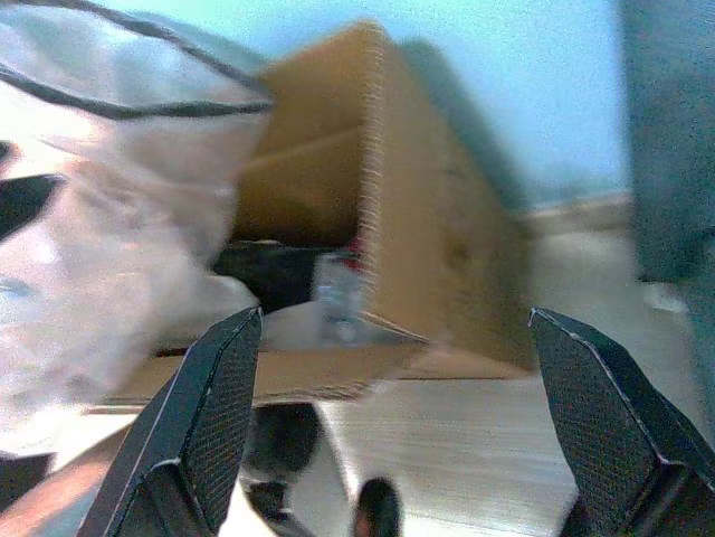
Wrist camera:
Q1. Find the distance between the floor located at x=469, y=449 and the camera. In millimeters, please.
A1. 630

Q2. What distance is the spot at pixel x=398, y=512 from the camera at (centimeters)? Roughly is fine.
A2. 60

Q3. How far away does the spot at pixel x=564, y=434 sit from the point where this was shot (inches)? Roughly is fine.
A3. 4

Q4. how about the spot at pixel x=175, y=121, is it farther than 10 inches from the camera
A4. Yes

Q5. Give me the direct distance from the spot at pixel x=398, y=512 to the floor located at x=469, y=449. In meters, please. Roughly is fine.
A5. 0.13

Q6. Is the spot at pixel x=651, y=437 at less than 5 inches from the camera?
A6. Yes

